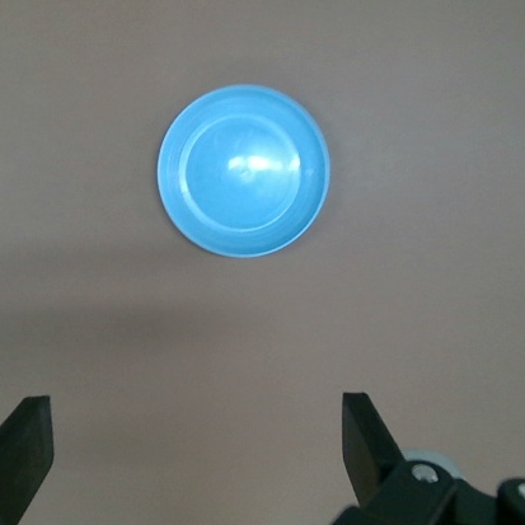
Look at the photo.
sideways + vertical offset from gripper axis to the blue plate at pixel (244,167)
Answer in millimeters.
You'd move 33 millimeters to the right and 77 millimeters up.
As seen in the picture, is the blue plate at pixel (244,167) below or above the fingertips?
In the picture, the blue plate at pixel (244,167) is above the fingertips.
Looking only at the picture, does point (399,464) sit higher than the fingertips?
No.
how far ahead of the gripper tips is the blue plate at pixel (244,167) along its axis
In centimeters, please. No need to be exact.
The blue plate at pixel (244,167): 43 centimeters.
